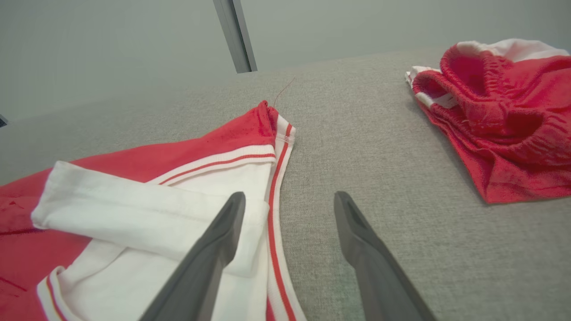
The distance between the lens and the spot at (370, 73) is 27.1 cm.
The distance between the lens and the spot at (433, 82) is 18.3 cm.
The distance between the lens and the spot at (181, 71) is 68.4 cm.
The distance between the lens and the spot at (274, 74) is 31.7 cm.
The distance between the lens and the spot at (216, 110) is 25.5 cm.
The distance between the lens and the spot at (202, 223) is 12.5 cm.
